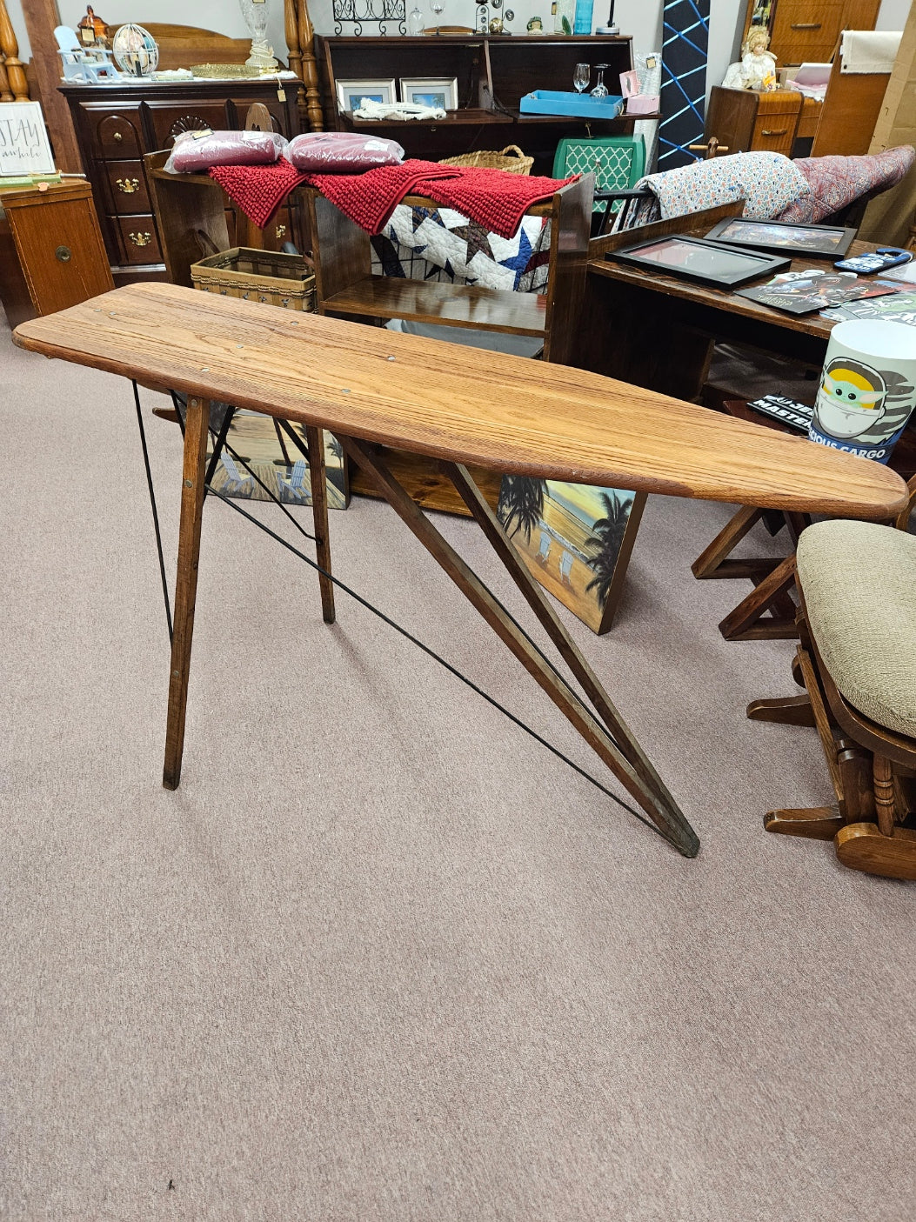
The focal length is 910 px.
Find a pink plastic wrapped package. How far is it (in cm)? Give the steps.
Location: (223, 150)
Opposite edges: (169, 156), (286, 143)
Span in the image = sqrt((286 - 169)^2 + (156 - 143)^2) = 118 px
Physical span ≈ 31.7 cm
Distance from the camera = focal length * physical span / span in the image = 910 * 31.7 / 118 = 244.5 cm
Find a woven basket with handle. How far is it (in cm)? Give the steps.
Location: (494, 160)
Opposite edges: (442, 160), (533, 160)
Span in the image = 533 - 442 = 91 px
Physical span ≈ 36.0 cm
Distance from the camera = focal length * physical span / span in the image = 910 * 36.0 / 91 = 360.0 cm
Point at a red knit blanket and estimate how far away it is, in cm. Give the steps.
Location: (389, 192)
Opposite edges: (210, 175), (572, 180)
Span in the image = sqrt((572 - 210)^2 + (180 - 175)^2) = 362 px
Physical span ≈ 91.1 cm
Distance from the camera = focal length * physical span / span in the image = 910 * 91.1 / 362 = 229.0 cm
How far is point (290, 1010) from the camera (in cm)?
156.7
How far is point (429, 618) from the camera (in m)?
2.324
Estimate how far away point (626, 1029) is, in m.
1.547
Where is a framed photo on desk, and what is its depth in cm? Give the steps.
Location: (699, 260)
Opposite edges: (605, 256), (785, 268)
Span in the image = sqrt((785 - 605)^2 + (268 - 256)^2) = 180 px
Physical span ≈ 48.2 cm
Distance from the camera = focal length * physical span / span in the image = 910 * 48.2 / 180 = 243.7 cm
